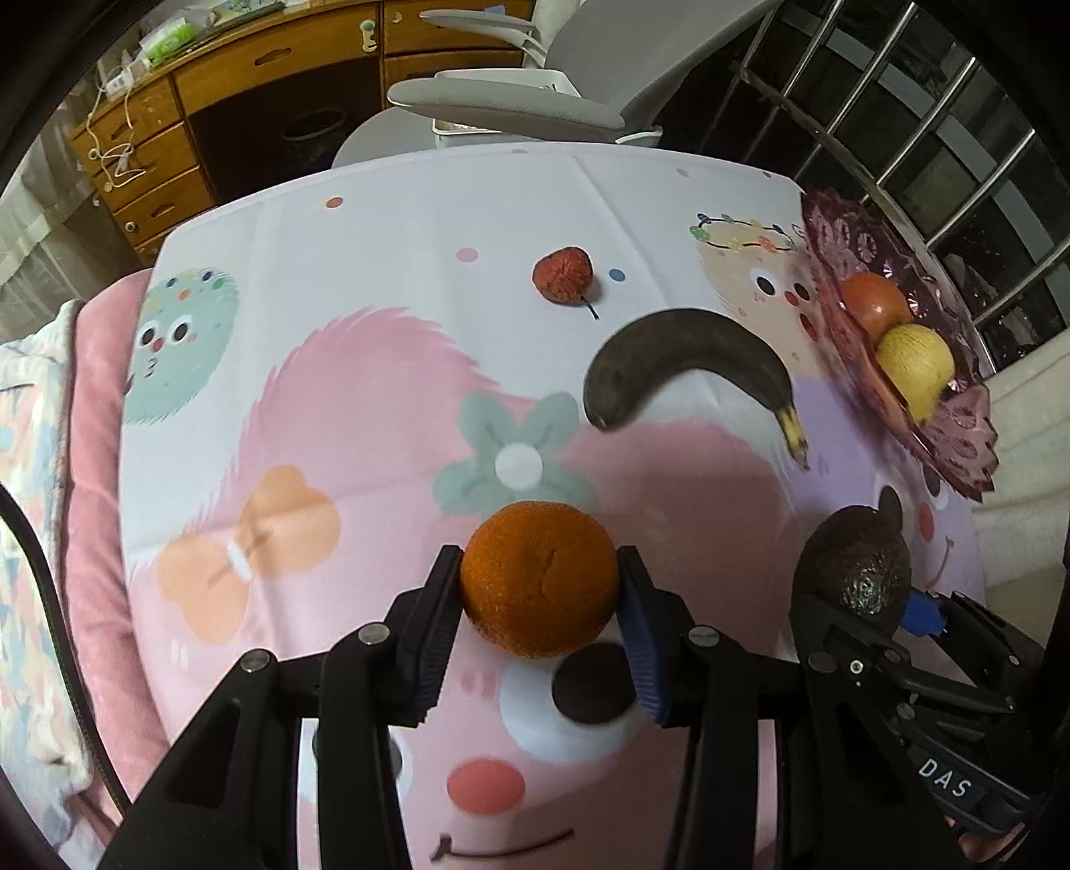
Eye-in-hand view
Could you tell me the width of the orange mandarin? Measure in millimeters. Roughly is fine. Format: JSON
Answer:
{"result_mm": 40}
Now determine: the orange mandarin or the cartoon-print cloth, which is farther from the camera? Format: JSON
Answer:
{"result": "cartoon-print cloth"}
